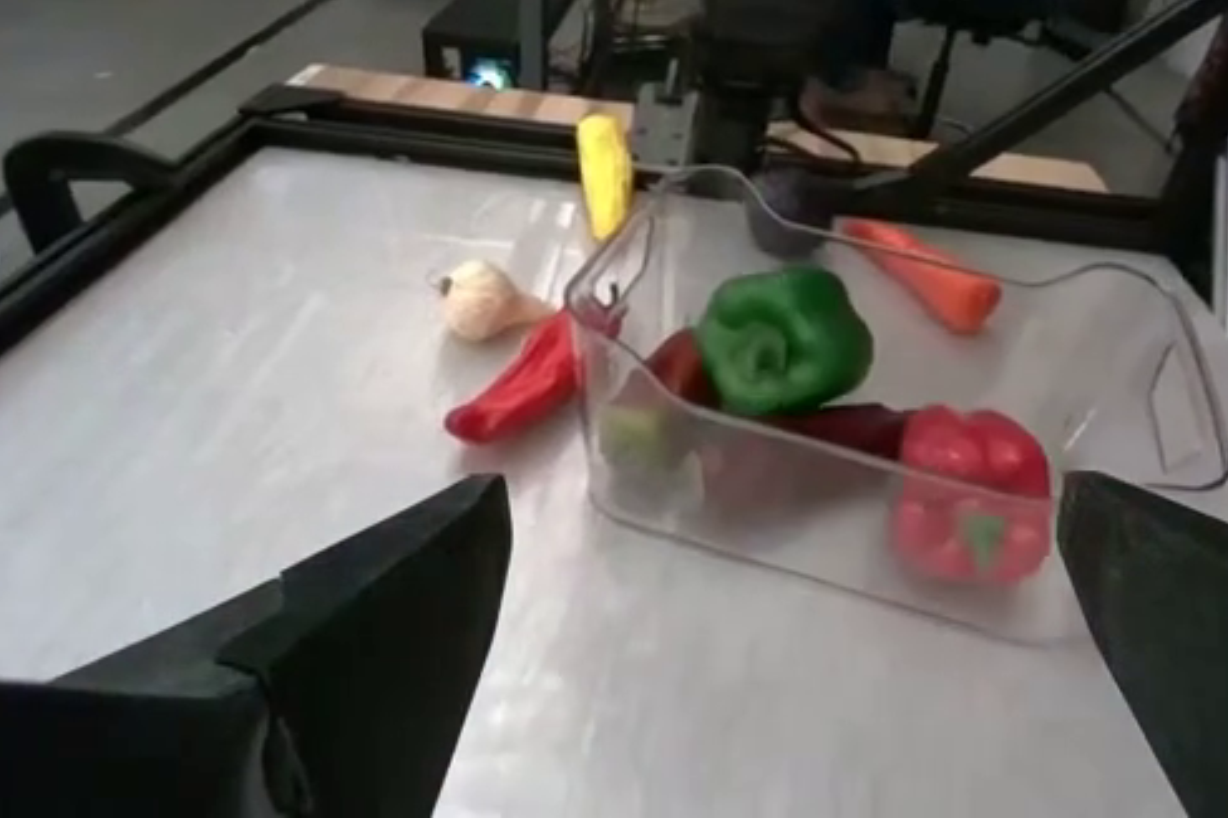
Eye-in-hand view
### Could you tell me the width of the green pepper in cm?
Around 7.8 cm across.

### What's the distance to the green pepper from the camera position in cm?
Its depth is about 37.2 cm.

